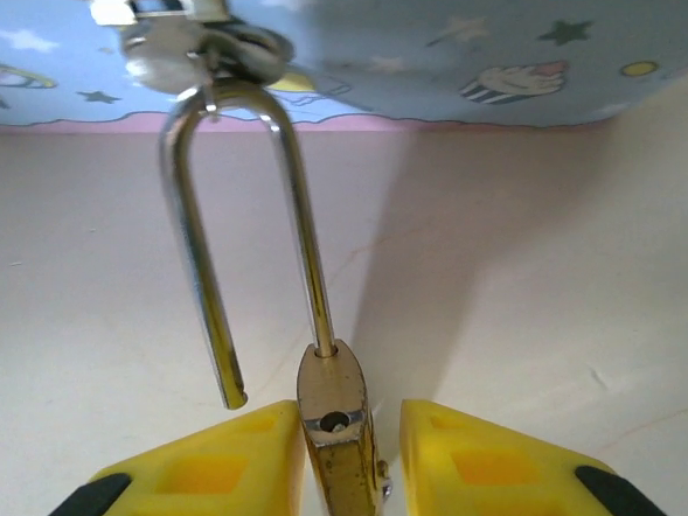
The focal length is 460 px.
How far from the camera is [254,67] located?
67 mm

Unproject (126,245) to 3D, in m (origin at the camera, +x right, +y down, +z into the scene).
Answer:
(-0.052, -0.003, 0.110)

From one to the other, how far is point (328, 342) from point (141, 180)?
0.060 meters

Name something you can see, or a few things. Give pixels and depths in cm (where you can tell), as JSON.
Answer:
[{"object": "padlock", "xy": [341, 440], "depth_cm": 7.5}, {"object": "table", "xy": [530, 265], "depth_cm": 10.7}, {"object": "pale blue cartoon tin", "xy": [437, 43], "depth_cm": 6.5}, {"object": "metal ring", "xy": [249, 49]}]

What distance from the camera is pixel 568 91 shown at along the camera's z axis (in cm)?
8.3

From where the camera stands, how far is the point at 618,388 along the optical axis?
0.349 feet

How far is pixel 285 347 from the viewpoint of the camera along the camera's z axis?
0.358ft

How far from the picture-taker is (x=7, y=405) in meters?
0.111

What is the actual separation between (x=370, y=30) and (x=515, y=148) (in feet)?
0.195

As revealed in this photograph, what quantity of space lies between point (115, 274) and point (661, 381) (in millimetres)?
132

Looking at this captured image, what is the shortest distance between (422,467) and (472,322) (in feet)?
0.146

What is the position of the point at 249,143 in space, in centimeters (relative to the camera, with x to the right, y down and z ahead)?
(-2.3, -2.8, 10.9)

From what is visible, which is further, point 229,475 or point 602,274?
point 602,274

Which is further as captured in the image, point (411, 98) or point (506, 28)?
point (411, 98)

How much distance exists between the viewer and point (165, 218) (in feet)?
0.361

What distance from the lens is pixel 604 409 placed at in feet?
0.349

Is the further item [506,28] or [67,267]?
[67,267]

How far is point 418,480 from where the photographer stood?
0.249 feet
